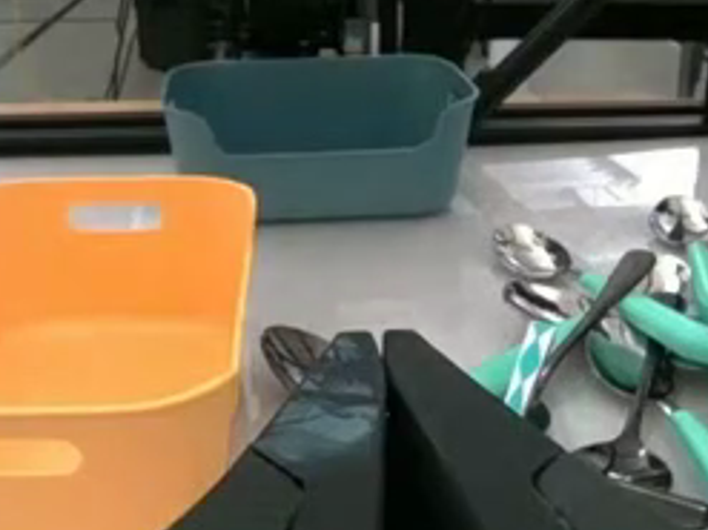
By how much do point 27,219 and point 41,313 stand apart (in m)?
0.05

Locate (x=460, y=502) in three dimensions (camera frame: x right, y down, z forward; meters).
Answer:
(0.008, 0.018, 0.071)

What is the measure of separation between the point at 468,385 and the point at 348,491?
0.085 feet

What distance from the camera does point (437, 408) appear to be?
0.282 feet

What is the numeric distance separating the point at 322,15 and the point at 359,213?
0.21 meters

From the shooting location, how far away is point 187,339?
0.44m

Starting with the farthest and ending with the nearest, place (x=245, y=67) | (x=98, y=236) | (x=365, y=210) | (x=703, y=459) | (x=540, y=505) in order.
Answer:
(x=245, y=67) > (x=365, y=210) > (x=98, y=236) > (x=703, y=459) > (x=540, y=505)

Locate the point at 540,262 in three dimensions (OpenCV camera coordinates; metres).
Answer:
(0.099, -0.002, 0.508)

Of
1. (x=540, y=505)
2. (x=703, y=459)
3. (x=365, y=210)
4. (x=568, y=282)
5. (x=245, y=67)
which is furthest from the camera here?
(x=245, y=67)

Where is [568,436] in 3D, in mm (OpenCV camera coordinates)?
(84, 68, 378)

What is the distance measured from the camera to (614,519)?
66mm

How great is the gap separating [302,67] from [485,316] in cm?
30.1

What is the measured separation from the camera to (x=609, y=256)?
0.53m

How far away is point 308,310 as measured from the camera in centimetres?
47.5

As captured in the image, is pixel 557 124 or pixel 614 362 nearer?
pixel 614 362

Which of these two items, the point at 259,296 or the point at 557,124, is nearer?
the point at 259,296

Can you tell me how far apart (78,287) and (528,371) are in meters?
0.22

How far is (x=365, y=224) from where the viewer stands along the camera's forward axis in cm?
58.2

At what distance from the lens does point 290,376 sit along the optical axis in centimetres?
40.0

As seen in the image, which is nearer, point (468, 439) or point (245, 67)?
point (468, 439)

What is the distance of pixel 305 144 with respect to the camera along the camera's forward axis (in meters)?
0.71

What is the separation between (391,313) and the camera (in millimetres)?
471

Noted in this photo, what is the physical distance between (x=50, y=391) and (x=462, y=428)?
0.35m
